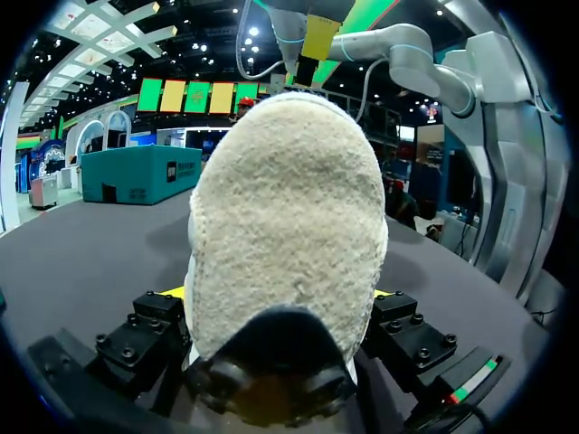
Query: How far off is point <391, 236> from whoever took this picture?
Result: 32.9cm
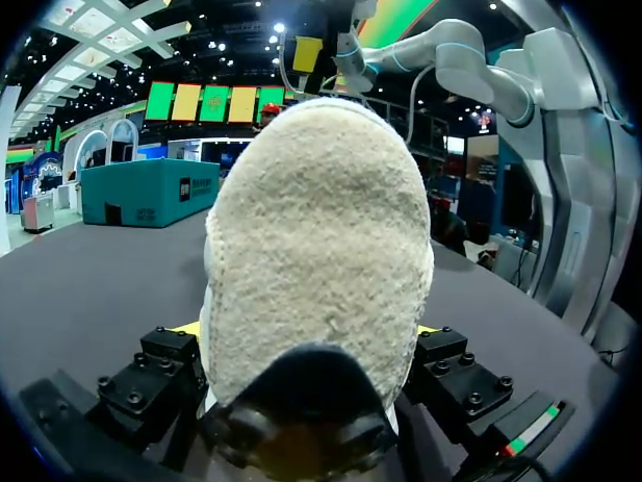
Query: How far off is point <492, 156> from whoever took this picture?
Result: 261.0cm
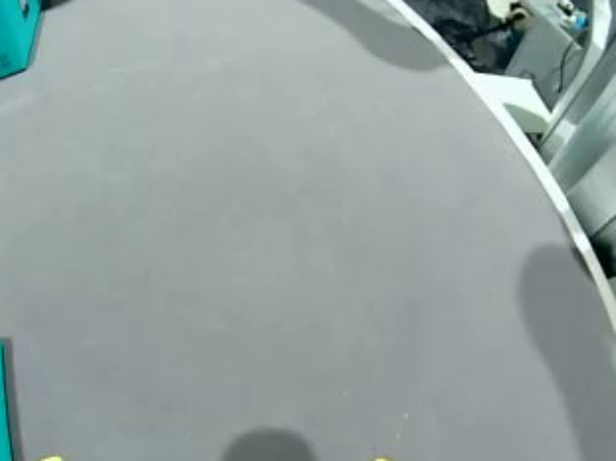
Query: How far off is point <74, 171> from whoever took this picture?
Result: 37.1cm
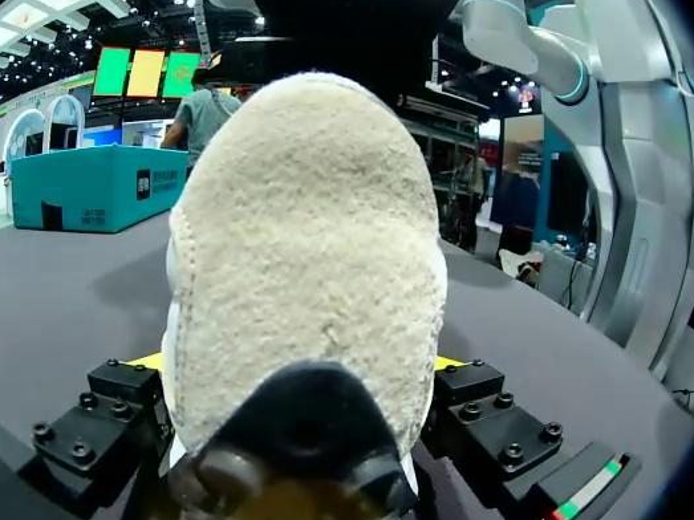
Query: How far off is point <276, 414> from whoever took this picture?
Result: 4.3cm
